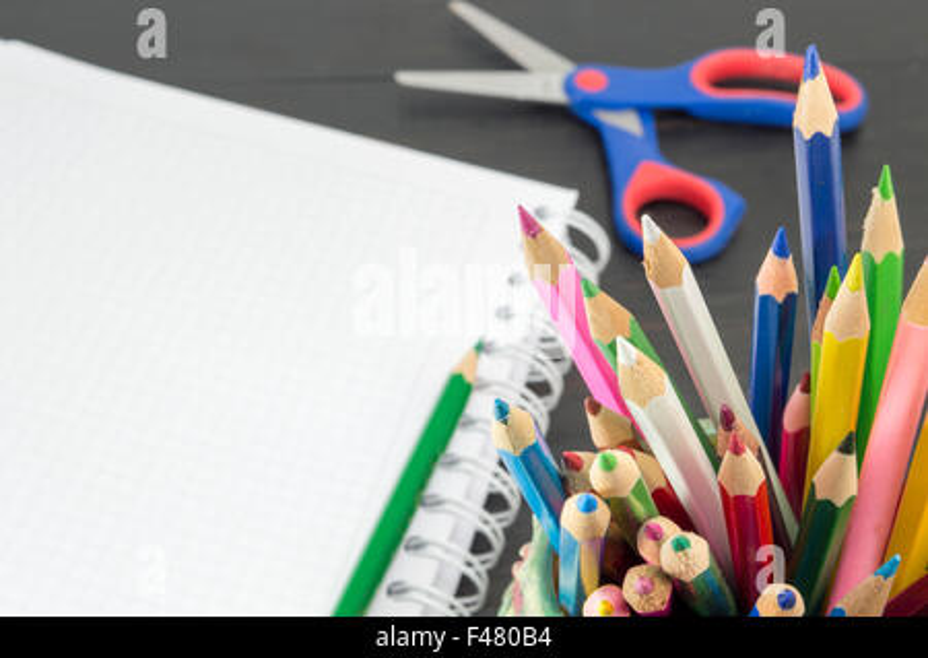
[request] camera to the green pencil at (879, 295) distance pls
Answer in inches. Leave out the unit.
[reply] 12.3
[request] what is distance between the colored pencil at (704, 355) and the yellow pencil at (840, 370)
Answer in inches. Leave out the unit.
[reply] 1.0
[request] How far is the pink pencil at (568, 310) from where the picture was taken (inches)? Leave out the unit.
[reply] 12.2
